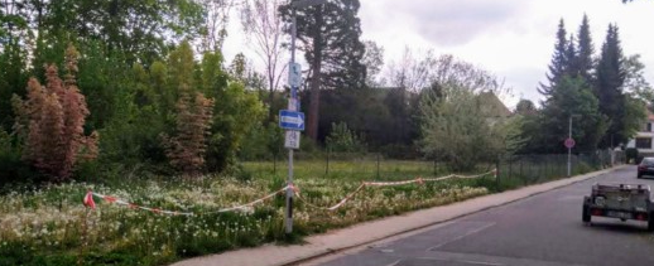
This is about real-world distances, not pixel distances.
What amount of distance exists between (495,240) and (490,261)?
3167 mm

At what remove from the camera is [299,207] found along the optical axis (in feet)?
57.0

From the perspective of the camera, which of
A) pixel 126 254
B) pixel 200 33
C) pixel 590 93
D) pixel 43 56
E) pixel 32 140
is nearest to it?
pixel 126 254

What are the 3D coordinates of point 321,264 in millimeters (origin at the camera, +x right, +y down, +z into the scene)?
(-97, 2230, 12159)

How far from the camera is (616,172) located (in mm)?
59912

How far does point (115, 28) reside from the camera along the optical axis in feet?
134

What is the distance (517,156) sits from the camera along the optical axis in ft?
137

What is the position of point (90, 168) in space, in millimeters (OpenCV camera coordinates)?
(-6923, 1034, 20861)

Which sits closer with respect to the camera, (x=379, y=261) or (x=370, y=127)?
(x=379, y=261)

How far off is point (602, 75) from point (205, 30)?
47.9 meters

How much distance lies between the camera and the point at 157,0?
42.1 meters

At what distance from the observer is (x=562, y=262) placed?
12427 mm

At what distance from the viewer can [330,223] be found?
16.4 meters

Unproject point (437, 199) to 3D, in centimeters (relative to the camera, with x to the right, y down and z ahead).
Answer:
(370, 224, 2397)

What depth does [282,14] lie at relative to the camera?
57747mm

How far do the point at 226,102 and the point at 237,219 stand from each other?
1274 cm

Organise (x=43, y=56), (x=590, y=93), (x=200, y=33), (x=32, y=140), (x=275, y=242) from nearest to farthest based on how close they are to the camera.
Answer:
(x=275, y=242)
(x=32, y=140)
(x=43, y=56)
(x=200, y=33)
(x=590, y=93)

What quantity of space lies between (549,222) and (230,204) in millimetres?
9108

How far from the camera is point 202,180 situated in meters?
22.1

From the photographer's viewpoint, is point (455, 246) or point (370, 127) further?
point (370, 127)

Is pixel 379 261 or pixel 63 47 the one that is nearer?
pixel 379 261

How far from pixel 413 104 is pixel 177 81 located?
45.1 meters

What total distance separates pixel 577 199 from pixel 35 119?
20312 mm
